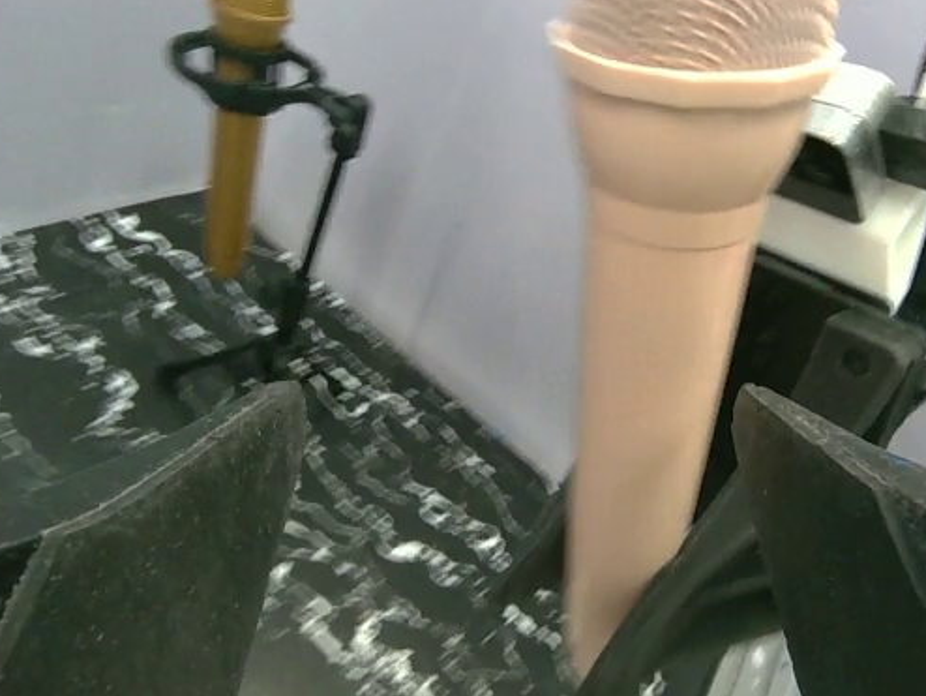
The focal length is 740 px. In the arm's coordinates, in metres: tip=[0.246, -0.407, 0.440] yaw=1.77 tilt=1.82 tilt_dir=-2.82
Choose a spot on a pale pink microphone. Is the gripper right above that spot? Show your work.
Pale pink microphone: pixel (694, 44)
Going straight down, the gripper lands at: (518, 403)
Gap right in the image: about -0.004 m
Gap up in the image: about 0.006 m
Image right, in the arm's axes = (cos(yaw), sin(yaw)) = (cos(1.77), sin(1.77)) = (-0.198, 0.980)
Image up, in the arm's axes = (-sin(yaw), cos(yaw)) = (-0.980, -0.198)
Move = gap right * image right + gap up * image up = -0.004 * (-0.198, 0.980) + 0.006 * (-0.980, -0.198) = (-0.005, -0.005) m
New position = tip + move = (0.246, -0.407) + (-0.005, -0.005) = (0.241, -0.412) m
Length of the move = sqrt((-0.005)^2 + (-0.005)^2) = 0.007 m
Lined up (within 0.02 m)? 0.007 < 0.02, so yes
